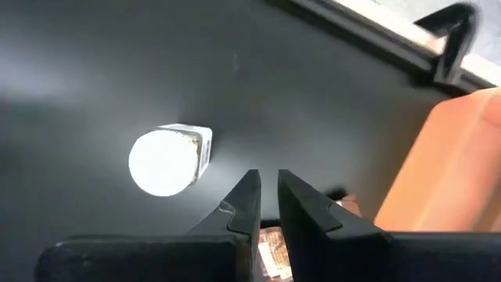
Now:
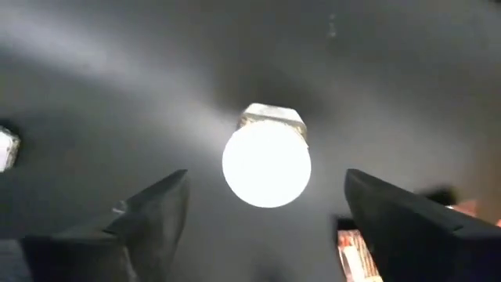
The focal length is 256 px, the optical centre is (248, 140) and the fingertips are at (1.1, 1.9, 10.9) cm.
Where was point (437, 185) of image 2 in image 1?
[335, 181]
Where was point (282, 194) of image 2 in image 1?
[174, 185]
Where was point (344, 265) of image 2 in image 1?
[261, 261]
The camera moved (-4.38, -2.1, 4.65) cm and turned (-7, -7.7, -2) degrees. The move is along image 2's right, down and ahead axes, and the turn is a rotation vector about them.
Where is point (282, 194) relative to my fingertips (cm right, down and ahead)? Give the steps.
Same point in image 1: (174, 185)
Lens distortion: small
Without the rotation = (174, 185) rotated by (7, 7.7, 2) degrees = (210, 151)
Shift in x = 210 - 282 = -72 px
Pixels from centre = 210 - 248 = -38 px
Depth = (focal length * move right - pixels from centre * move ahead) / shift = (256 * (-4.38) - (-38) * 4.65) / (-72) = (-1121.28 - (-176.7)) / (-72) = -944.58 / (-72) = 13.1 cm
Right of the camera = (x - centre x) * depth / focal length = (282 - 248) * 13.1 / 256 = 1.7 cm
Down from the camera = (y - centre y) * depth / focal length = (194 - 140) * 13.1 / 256 = 2.8 cm
From the fingertips = (right, down, depth) - fingertips = (1.7, 2.8, 13.1) - (1.1, 1.9, 10.9) = (0.6, 0.9, 2.2) cm
Would the fingertips close on that exact spot? no
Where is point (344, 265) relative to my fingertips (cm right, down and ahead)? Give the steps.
Same point in image 1: (261, 261)
Lens distortion: small
Without the rotation = (261, 261) rotated by (7, 7.7, 2) degrees = (291, 227)
Shift in x = 291 - 344 = -53 px
Pixels from centre = 291 - 248 = 43 px
Depth = (focal length * move right - pixels from centre * move ahead) / shift = (256 * (-4.38) - 43 * 4.65) / (-53) = (-1121.28 - 199.95) / (-53) = -1321.23 / (-53) = 24.9 cm
Right of the camera ~ 9.4 cm
Down from the camera ~ 12.3 cm
From the fingertips = (right, down, depth) - fingertips = (9.4, 12.3, 24.9) - (1.1, 1.9, 10.9) = (8.3, 10.4, 14.0) cm
Would the fingertips close on that exact spot? no
